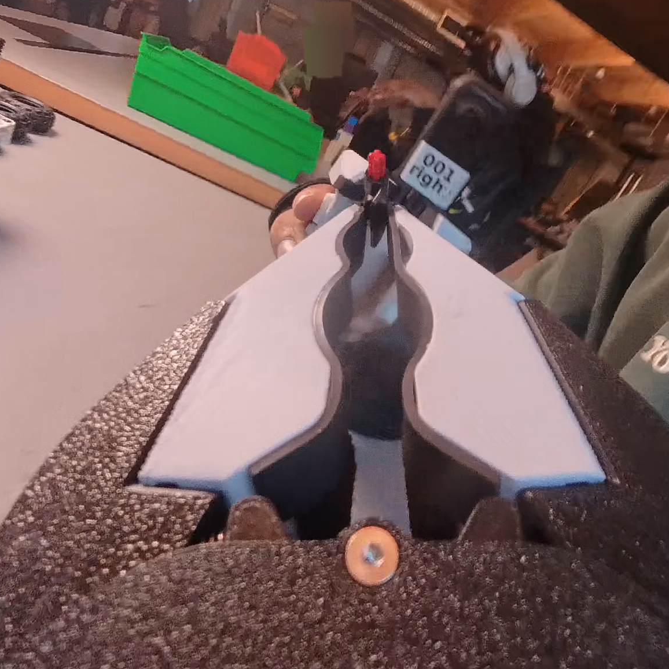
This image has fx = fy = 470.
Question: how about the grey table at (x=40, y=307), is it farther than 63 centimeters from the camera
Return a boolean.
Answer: false

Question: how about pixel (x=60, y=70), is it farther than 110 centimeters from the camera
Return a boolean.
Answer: false

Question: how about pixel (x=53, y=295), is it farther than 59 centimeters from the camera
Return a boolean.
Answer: false

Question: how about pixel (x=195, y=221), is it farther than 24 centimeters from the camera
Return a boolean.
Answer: true

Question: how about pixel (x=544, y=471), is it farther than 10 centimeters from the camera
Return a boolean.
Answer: false

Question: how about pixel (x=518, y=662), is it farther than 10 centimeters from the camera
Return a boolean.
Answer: false

